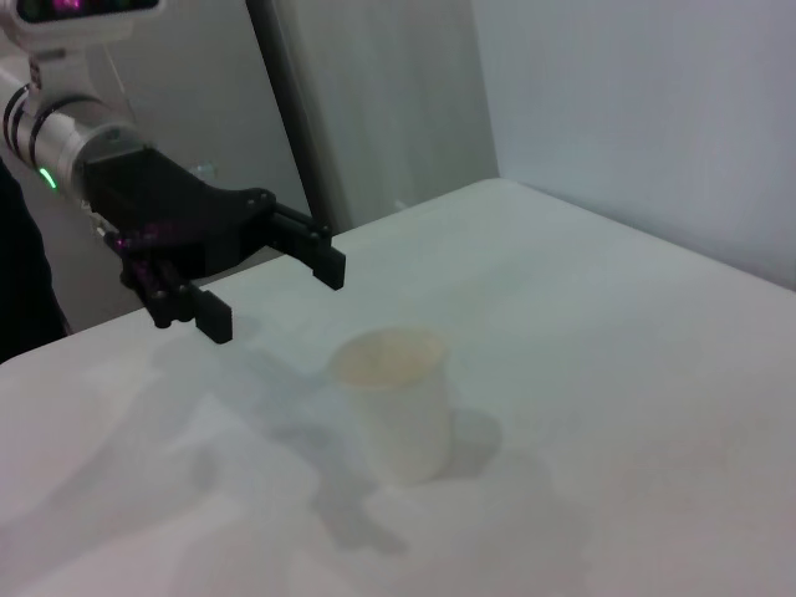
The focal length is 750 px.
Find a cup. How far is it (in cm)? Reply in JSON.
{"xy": [392, 398], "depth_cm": 44.0}
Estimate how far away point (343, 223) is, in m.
2.345
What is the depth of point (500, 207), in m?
0.854
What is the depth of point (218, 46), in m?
2.209
